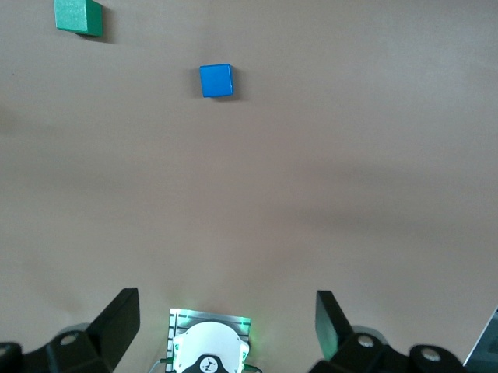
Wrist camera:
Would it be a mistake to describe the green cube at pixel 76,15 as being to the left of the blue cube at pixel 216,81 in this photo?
No.

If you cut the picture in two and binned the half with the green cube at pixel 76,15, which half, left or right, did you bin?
Left.

